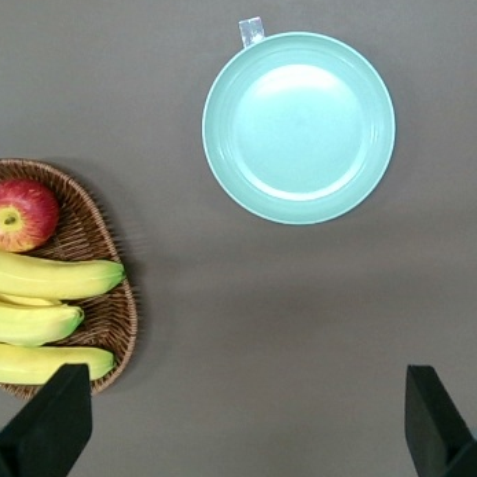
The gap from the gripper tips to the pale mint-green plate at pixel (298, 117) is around 41.9 cm.
